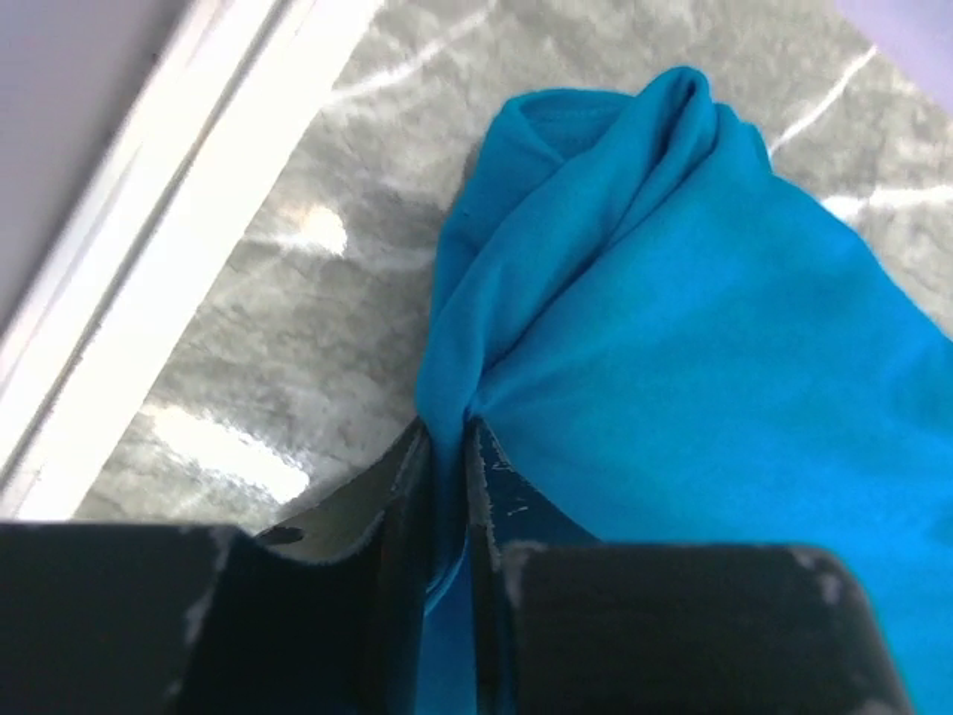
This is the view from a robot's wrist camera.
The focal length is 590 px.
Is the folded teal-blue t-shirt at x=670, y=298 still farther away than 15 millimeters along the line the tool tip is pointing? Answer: yep
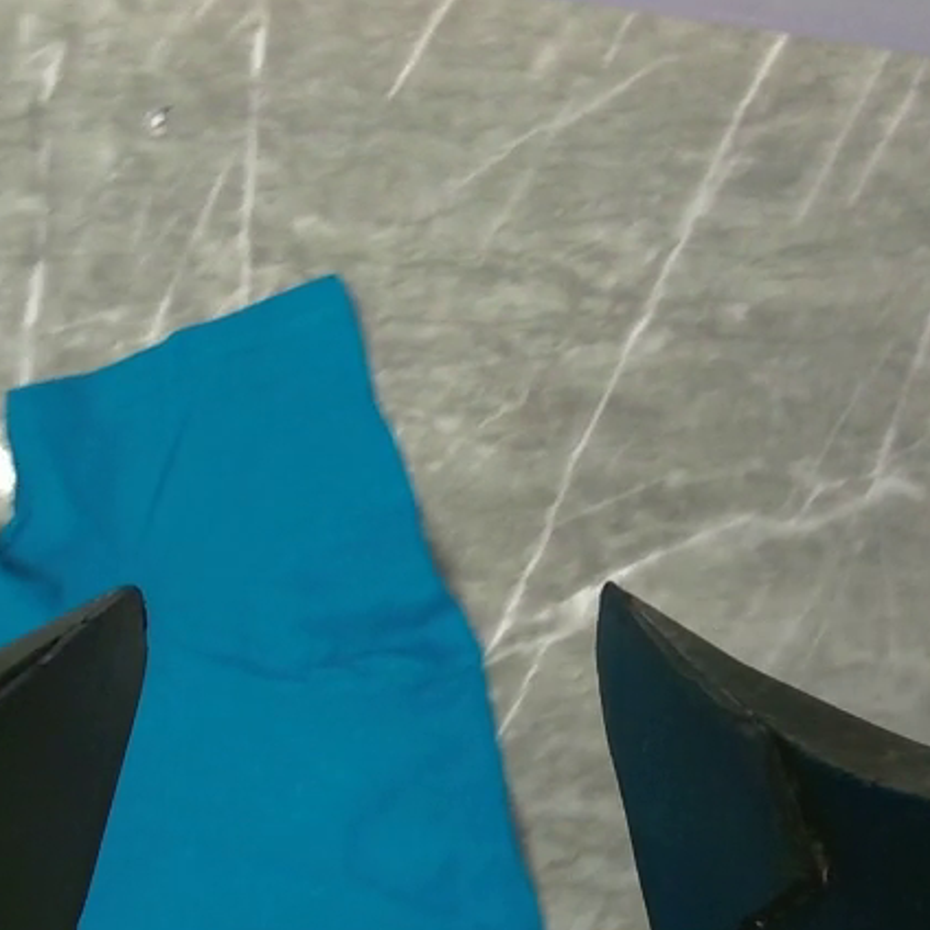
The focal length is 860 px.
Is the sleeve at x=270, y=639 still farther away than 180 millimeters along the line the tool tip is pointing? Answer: nope
